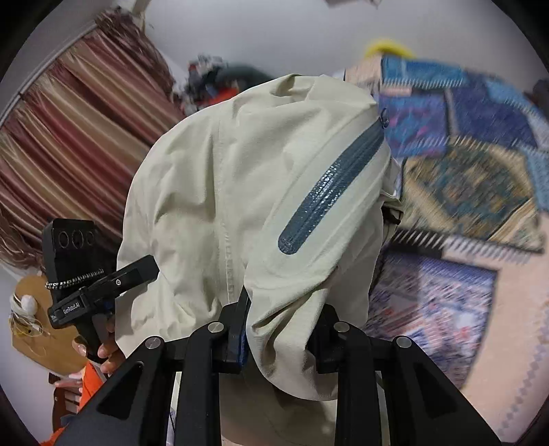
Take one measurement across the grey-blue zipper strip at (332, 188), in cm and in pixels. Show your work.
Physical size ≈ 1.2 cm
Opposite edges: (320, 178), (341, 195)
Apparent size = √((341 - 320)² + (195 - 178)²) = 27 px
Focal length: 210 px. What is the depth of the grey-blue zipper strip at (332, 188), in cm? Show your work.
Distance = focal length · physical size / apparent size = 210 · 1.2 / 27 = 9.3 cm
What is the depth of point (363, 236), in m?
0.10
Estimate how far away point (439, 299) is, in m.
0.17
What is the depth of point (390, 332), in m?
0.19
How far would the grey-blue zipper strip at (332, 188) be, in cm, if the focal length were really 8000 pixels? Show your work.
Distance = focal length · physical size / apparent size = 8000 · 1.2 / 27 = 355.6 cm
